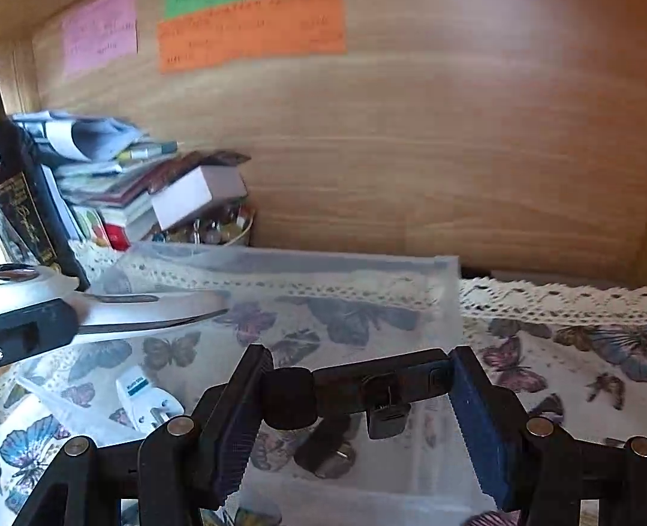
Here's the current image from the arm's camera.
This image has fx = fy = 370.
Depth of the spot at column 295, row 47 from the viewer in centimeters?
29.4
Let me know the depth of the spot at column 252, row 242. Measure in centimeters.
42.5
From the camera, how far is the spot at column 556, row 304 in centimeters?
26.3
how much behind the spot at column 484, row 435 is the spot at column 244, row 523
Measure in centimeters.
8.8
For this image, determine the depth of the spot at column 258, row 47. Measure in centimeters.
30.2
